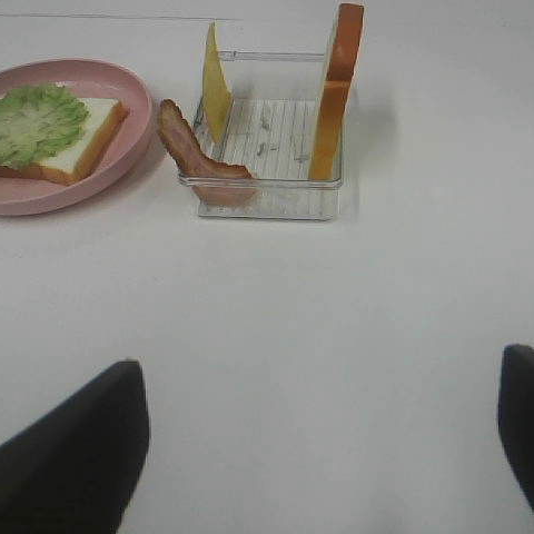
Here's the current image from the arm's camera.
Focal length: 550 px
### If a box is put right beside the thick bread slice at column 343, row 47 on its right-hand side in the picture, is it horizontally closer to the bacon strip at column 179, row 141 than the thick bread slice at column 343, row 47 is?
No

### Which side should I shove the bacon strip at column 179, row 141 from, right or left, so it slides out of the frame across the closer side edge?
Right

